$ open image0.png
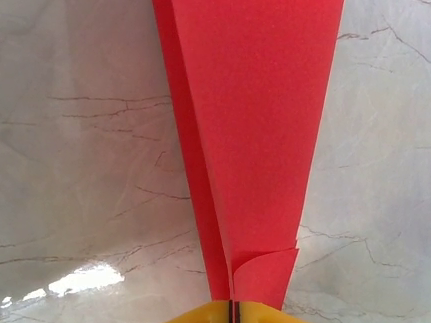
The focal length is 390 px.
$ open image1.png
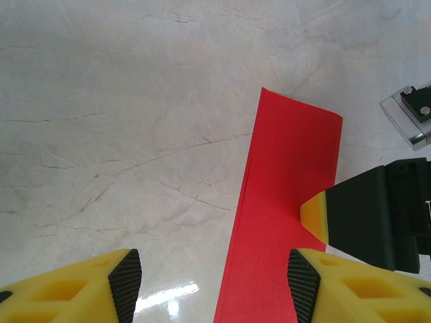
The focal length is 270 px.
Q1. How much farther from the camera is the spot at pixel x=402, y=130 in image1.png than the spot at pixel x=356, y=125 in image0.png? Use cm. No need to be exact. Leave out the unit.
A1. 4

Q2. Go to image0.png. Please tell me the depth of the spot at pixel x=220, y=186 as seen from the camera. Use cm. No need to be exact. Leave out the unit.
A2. 12

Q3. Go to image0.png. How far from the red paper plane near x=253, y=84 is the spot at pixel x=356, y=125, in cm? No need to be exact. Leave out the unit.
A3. 6

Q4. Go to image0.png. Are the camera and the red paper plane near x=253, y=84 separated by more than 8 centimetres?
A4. yes

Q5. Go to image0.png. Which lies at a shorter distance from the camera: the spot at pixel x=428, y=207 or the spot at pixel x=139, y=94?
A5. spot at pixel x=139, y=94

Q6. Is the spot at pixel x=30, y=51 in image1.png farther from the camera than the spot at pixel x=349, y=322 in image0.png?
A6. no

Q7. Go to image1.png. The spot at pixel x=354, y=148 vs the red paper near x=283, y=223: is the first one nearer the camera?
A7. no

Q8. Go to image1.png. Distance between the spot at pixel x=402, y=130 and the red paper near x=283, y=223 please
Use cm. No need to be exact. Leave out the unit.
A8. 11

